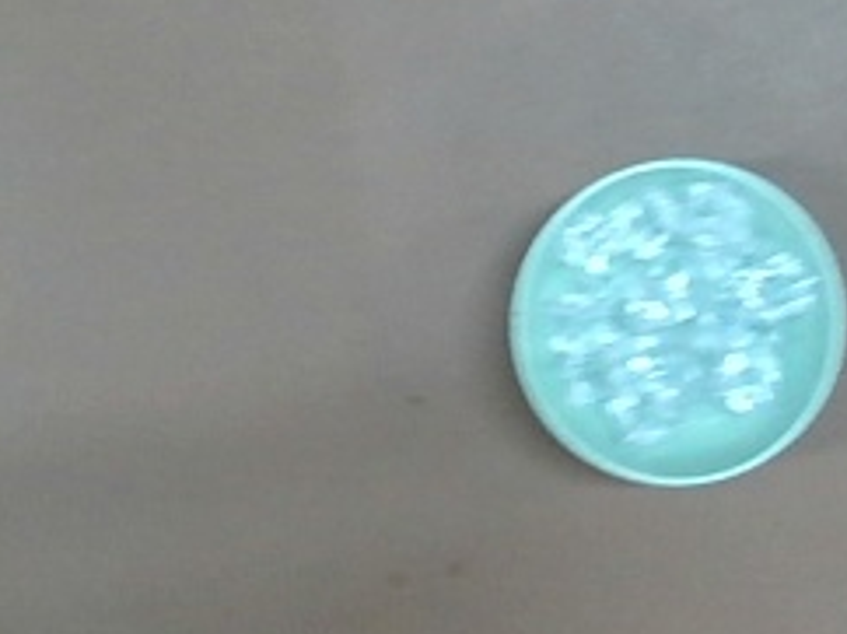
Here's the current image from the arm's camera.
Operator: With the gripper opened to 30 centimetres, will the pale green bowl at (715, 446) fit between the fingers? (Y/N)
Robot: Y
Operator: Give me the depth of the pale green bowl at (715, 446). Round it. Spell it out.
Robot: Fifty-seven centimetres
